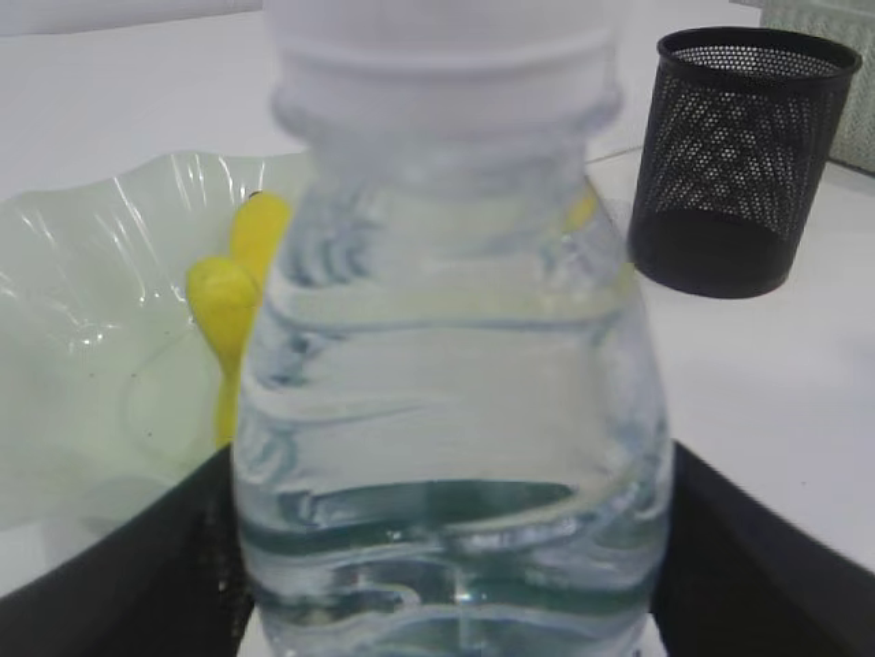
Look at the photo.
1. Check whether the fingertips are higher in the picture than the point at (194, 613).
yes
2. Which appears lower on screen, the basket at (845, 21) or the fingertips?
the fingertips
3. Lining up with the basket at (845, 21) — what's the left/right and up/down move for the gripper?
right 23.7 centimeters / up 8.6 centimeters
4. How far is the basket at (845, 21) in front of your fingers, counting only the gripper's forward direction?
approx. 33.7 centimeters
